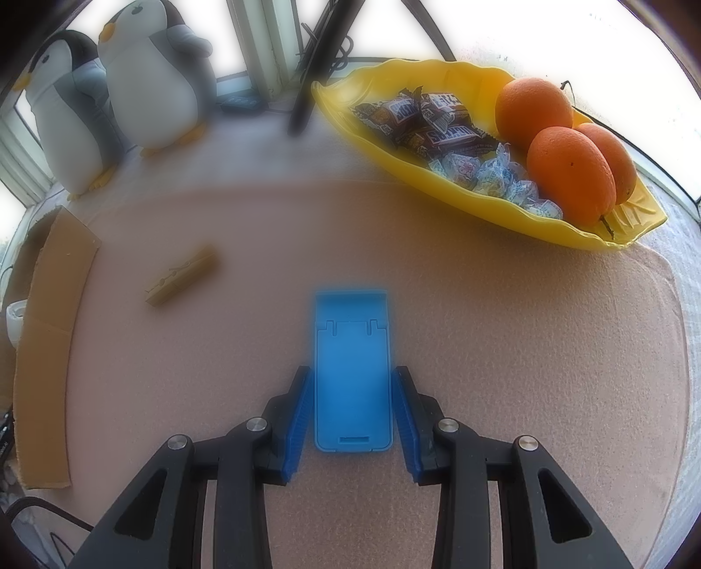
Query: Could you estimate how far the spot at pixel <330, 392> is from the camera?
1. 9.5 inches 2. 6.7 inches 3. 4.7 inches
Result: 3
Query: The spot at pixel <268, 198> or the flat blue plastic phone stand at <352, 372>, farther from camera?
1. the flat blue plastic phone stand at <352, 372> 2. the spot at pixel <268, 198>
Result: 2
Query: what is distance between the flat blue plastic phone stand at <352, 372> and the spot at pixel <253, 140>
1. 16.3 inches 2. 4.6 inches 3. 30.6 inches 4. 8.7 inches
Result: 4
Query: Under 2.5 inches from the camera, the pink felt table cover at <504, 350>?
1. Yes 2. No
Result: 2
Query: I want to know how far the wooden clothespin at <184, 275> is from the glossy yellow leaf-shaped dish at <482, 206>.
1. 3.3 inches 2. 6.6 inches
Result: 2
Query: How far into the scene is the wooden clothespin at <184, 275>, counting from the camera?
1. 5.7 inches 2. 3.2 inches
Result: 1
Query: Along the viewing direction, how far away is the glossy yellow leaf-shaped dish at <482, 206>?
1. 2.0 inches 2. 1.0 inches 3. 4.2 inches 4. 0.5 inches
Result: 3
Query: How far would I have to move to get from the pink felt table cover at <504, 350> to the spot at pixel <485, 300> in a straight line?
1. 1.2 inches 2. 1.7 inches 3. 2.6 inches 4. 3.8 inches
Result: 1
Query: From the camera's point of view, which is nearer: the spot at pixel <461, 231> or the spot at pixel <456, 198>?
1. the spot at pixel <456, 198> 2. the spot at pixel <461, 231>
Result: 1
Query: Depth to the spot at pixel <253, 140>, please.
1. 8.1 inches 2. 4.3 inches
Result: 1
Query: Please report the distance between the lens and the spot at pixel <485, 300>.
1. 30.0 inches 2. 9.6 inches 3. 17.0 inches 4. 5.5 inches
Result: 4
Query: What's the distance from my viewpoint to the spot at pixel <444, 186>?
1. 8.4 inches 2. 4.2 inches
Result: 2
